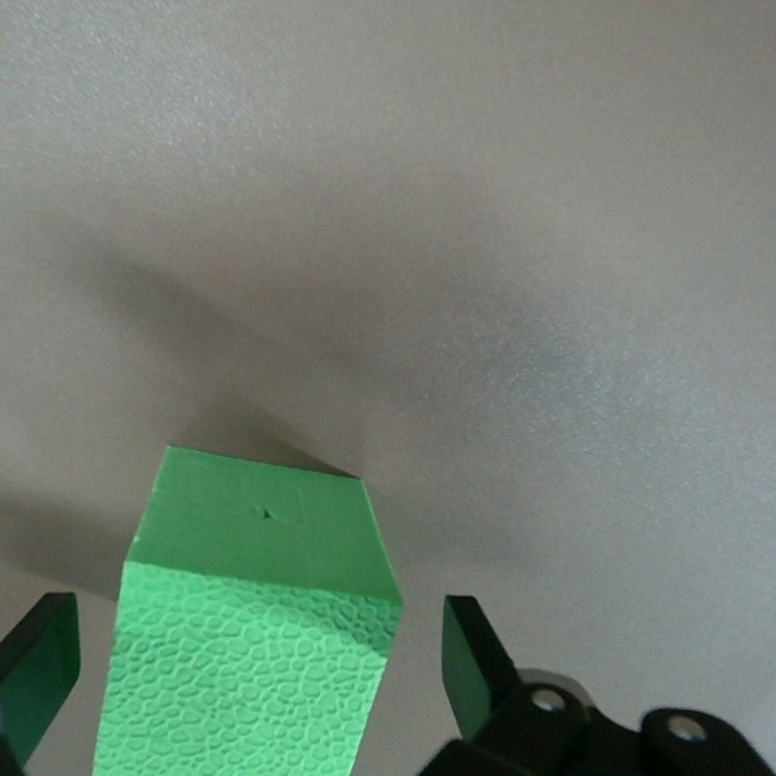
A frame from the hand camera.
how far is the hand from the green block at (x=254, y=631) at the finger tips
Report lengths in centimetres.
3

